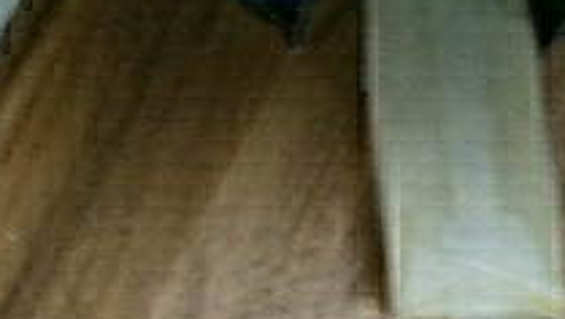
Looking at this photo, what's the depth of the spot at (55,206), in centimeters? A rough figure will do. 20 cm
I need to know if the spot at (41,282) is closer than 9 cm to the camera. no
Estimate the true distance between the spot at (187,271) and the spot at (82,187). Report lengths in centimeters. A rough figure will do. 3 cm
